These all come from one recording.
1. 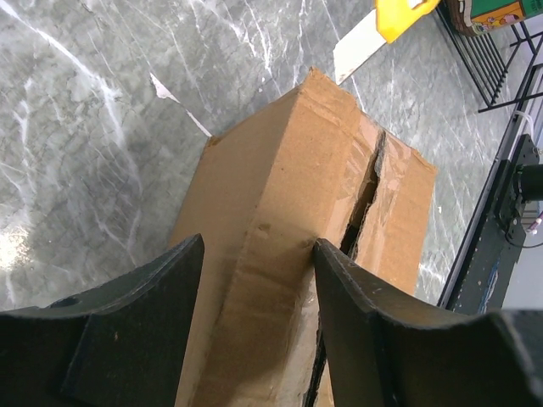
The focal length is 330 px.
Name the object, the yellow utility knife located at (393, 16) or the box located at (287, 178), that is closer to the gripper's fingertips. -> the box
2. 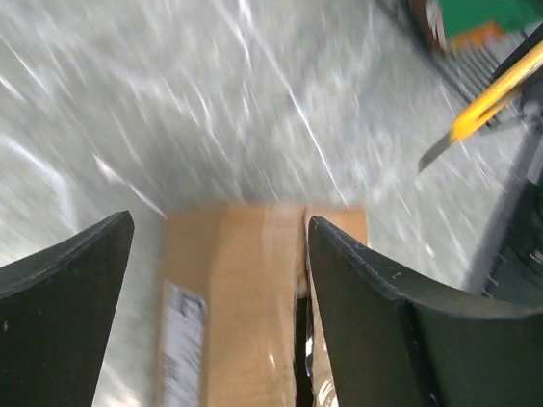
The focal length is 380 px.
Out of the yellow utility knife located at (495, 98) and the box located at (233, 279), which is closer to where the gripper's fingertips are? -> the box
